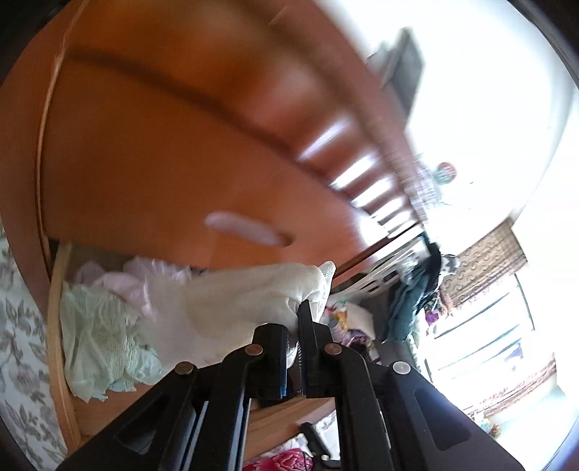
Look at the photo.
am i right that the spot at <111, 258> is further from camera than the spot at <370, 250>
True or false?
False.
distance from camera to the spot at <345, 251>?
30 cm.
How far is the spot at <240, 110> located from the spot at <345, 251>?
24 cm.
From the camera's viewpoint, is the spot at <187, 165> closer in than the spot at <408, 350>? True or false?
True.
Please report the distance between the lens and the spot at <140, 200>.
12 cm.
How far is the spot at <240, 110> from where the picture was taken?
10 cm.
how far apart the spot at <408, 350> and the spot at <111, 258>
117 cm.
